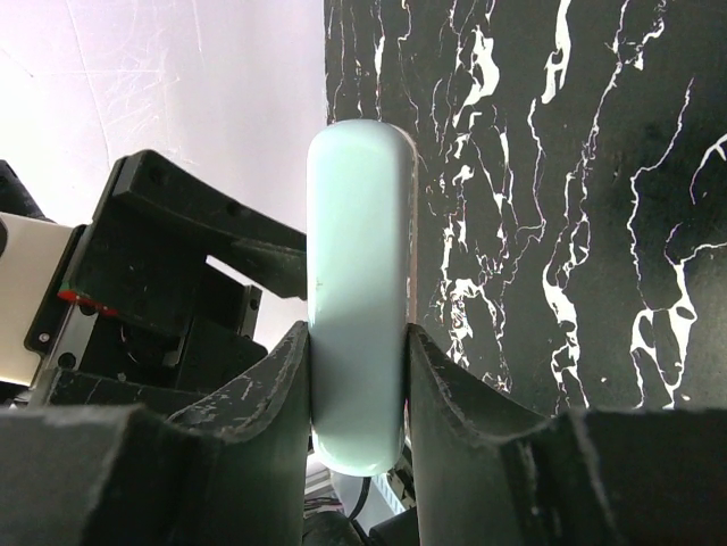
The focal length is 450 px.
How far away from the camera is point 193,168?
0.472m

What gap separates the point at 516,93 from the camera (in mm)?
239

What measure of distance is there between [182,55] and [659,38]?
0.405 metres

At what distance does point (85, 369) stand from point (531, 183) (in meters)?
0.222

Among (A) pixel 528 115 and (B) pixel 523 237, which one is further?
(B) pixel 523 237

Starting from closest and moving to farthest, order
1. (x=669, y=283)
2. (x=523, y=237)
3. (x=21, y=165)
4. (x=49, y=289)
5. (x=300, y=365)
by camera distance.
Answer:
(x=300, y=365)
(x=49, y=289)
(x=669, y=283)
(x=523, y=237)
(x=21, y=165)

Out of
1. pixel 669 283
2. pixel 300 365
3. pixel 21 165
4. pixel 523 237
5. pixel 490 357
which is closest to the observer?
pixel 300 365

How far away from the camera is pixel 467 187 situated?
291 mm

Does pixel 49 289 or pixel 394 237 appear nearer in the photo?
pixel 394 237

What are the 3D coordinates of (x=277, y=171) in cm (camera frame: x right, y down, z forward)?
(-10.4, -12.2, 51.1)

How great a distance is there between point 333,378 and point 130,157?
0.386 feet

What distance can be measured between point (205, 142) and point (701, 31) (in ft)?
1.398

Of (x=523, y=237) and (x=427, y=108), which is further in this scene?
(x=427, y=108)

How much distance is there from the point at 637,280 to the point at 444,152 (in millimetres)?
153

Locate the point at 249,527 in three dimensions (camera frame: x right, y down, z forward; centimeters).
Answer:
(-1.9, 3.9, 6.9)

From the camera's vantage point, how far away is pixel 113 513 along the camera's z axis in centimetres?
3.6

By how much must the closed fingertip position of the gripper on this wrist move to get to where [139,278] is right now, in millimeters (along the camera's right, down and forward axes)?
(-84, -19, 17)

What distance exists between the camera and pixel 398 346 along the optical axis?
0.125 m

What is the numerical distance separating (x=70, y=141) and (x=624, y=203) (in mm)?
460

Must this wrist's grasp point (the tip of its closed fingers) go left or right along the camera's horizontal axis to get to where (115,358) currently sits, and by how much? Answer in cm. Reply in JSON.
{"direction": "left", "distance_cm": 8.6}

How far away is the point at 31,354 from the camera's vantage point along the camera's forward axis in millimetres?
147

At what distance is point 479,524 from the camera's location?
0.065 m

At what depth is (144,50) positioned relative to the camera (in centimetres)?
41.0

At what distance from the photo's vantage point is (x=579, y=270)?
0.225 meters

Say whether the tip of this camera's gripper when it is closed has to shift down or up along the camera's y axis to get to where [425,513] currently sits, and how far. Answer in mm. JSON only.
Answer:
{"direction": "down", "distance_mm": 38}

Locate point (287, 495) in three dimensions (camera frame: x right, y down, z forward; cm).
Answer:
(-1.7, 4.6, 9.4)

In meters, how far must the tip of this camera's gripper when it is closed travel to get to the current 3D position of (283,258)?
0.051
